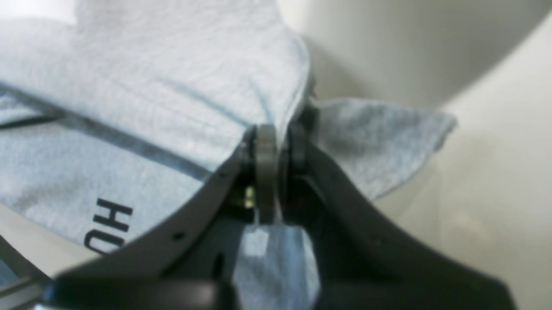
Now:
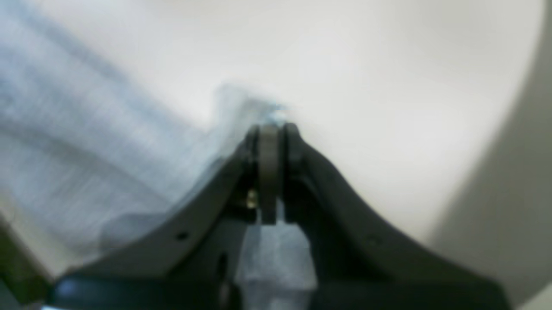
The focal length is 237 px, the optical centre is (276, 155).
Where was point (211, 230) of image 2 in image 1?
on the gripper
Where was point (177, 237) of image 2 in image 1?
on the gripper
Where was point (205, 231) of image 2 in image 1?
on the gripper
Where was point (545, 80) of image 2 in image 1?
out of view
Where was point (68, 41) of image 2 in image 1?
out of view
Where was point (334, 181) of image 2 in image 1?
on the gripper
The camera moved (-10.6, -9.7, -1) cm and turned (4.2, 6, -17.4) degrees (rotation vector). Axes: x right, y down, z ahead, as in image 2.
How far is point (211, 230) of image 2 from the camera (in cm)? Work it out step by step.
In image 1: it moves with the camera, so can't triangulate
Depth by eye ≈ 6.2 cm
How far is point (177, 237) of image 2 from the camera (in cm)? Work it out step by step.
In image 1: it moves with the camera, so can't triangulate
Depth by eye ≈ 5.9 cm
